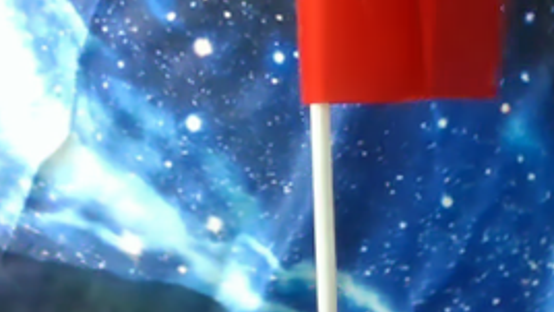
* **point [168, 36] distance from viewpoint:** 18 inches
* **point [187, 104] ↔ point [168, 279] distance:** 4 inches
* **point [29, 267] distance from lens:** 20 inches
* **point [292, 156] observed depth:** 18 inches
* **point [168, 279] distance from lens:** 19 inches
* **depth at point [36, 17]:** 19 inches
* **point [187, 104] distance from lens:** 18 inches
